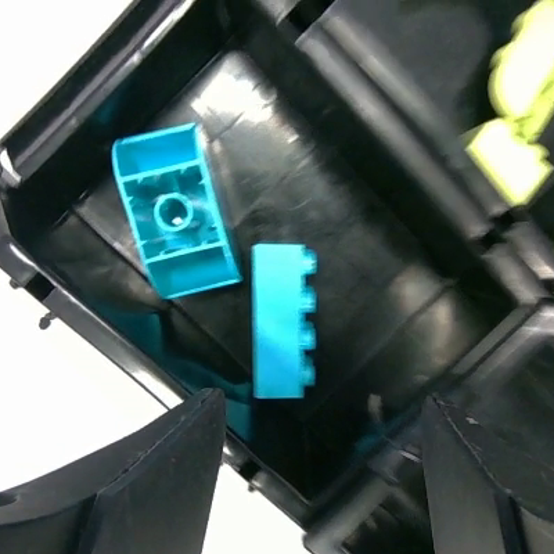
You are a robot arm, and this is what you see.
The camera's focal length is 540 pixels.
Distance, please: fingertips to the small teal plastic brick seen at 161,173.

Close to 0.105 metres.

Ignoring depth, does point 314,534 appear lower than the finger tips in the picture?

Yes.

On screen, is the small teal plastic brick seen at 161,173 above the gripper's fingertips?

Yes.

